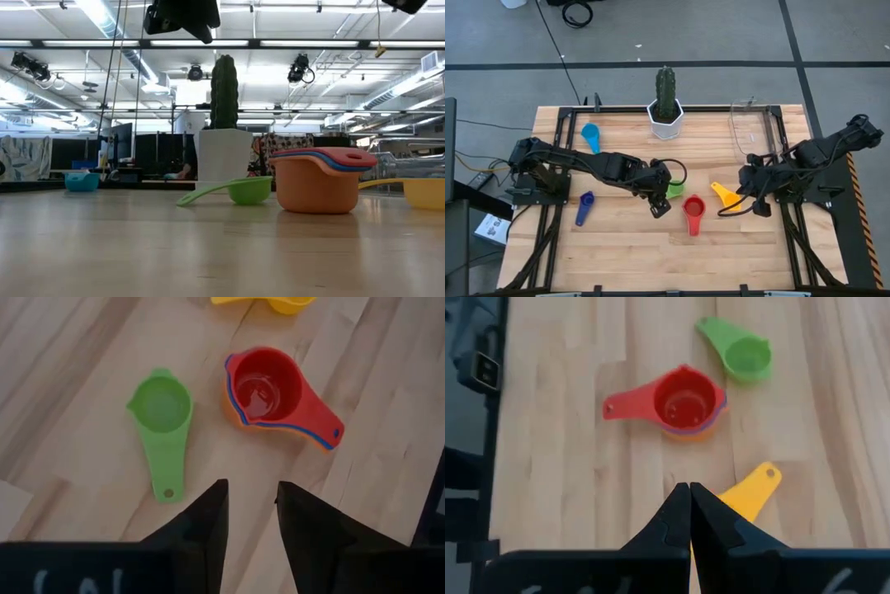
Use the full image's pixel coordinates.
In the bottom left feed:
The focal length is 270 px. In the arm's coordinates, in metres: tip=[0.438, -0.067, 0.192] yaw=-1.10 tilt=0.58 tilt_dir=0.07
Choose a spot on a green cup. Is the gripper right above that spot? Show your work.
Green cup: pixel (163, 412)
Going straight down, the gripper lands at: (199, 497)
Offset right in the image ≈ -0.042 m
Offset up in the image ≈ 0.085 m
Image right, in the arm's axes = (cos(yaw), sin(yaw)) = (cos(-1.10), sin(-1.10)) = (0.454, -0.891)
Image up, in the arm's axes = (-sin(yaw), cos(yaw)) = (0.891, 0.454)
Move = offset right · image right + offset up · image up = -0.042 · (0.454, -0.891) + 0.085 · (0.891, 0.454) = (0.057, 0.076) m
New position = tip + move = (0.438, -0.067) + (0.057, 0.076) = (0.495, 0.009) m
Distance to move = √(0.057² + 0.076²) = 0.095 m
Lined up (within 0.02 m)? 0.095 ≥ 0.02, so no
